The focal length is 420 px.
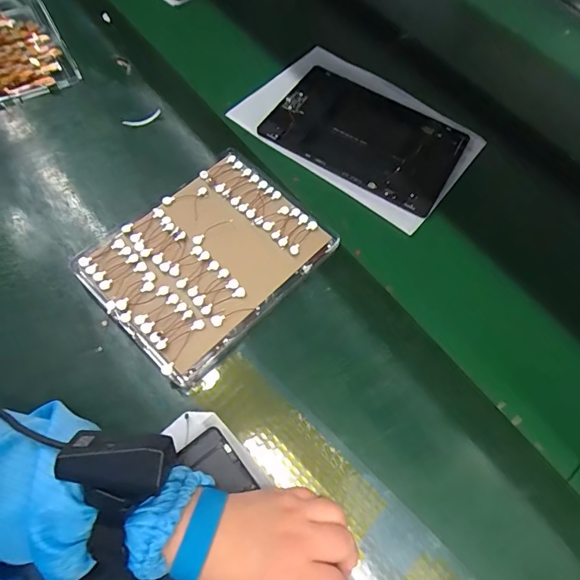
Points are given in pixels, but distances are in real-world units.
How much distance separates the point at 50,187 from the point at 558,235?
0.815 m

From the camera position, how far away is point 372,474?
35.9 centimetres

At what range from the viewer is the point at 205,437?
1.190ft

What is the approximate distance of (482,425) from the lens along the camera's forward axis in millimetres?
370

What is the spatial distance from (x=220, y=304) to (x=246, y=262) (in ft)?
0.163

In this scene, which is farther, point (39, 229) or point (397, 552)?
point (39, 229)

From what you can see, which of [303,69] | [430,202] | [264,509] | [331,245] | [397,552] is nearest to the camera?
[264,509]

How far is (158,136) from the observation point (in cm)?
53.5

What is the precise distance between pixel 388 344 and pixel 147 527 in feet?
0.836

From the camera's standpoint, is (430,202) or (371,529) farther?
(430,202)

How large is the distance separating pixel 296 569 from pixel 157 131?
1.645 feet

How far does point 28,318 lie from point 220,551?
290mm

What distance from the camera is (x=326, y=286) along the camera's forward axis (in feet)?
1.400

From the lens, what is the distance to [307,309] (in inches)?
16.45

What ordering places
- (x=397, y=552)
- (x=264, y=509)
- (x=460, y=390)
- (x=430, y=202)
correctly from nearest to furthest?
(x=264, y=509), (x=397, y=552), (x=460, y=390), (x=430, y=202)

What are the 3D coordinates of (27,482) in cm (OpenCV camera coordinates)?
(-17.1, 12.5, 27.2)

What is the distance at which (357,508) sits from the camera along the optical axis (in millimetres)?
347

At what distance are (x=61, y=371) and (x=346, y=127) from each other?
1.407ft

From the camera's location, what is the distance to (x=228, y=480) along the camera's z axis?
347 millimetres

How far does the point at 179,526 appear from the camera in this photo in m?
0.280

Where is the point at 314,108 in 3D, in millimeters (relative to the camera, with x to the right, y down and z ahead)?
(32, -238, 549)

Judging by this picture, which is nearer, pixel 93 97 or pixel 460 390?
pixel 460 390

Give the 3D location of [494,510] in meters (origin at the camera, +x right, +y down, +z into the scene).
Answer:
(0.171, 0.185, 0.350)
